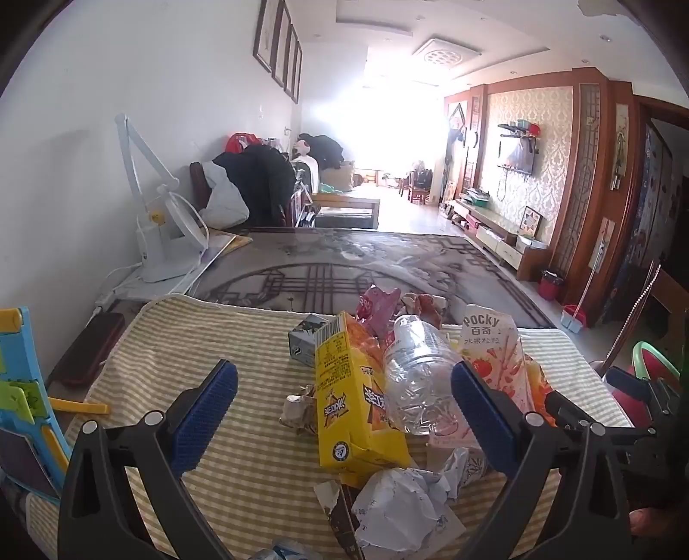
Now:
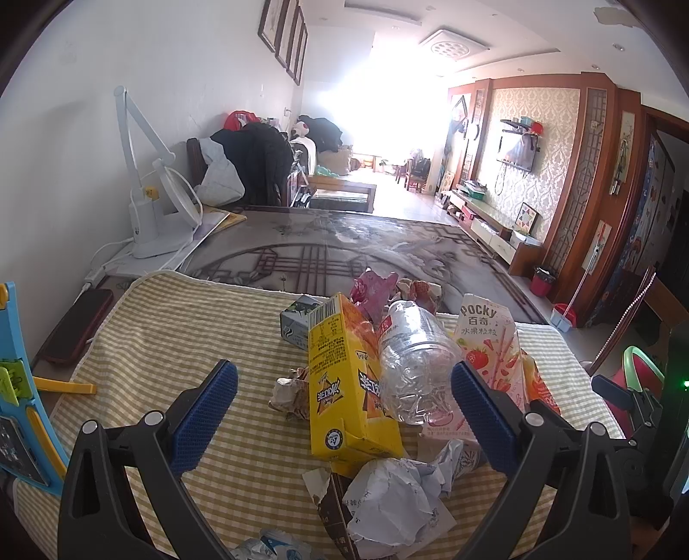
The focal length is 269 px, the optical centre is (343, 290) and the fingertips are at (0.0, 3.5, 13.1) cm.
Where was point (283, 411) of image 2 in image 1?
[294, 427]
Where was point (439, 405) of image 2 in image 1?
[443, 415]
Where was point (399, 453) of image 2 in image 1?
[406, 463]
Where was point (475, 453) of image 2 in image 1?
[482, 460]
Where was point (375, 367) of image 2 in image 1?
[381, 381]
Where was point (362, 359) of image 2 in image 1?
[367, 374]
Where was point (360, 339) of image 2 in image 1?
[365, 355]
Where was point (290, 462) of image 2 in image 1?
[302, 476]
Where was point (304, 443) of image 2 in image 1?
[314, 457]
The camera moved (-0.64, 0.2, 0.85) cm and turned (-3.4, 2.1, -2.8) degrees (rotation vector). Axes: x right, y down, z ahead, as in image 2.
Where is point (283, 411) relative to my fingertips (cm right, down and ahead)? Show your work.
Match in image 1: (294, 427)
Lens distortion: too large to triangulate
Depth: about 22.9 cm
Right of the camera: about -5.6 cm
Down from the camera: about 11.3 cm
From the fingertips = (right, down, depth) - fingertips = (-5.6, 11.3, 22.9) - (0.0, 3.5, 13.1) = (-5.6, 7.8, 9.8) cm
Is that point where the fingertips would close? no
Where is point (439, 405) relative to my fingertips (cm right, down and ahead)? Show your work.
Match in image 1: (443, 415)
Lens distortion: too large to triangulate
Depth: about 17.1 cm
Right of the camera: about 6.8 cm
Down from the camera: about 8.2 cm
From the fingertips = (right, down, depth) - fingertips = (6.8, 8.2, 17.1) - (0.0, 3.5, 13.1) = (6.8, 4.7, 4.0) cm
Is that point where the fingertips would close? no
